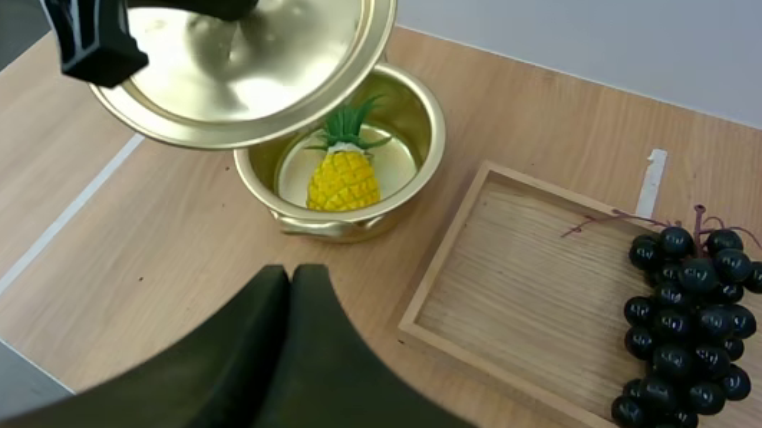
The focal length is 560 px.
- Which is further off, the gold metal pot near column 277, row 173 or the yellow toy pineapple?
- The gold metal pot.
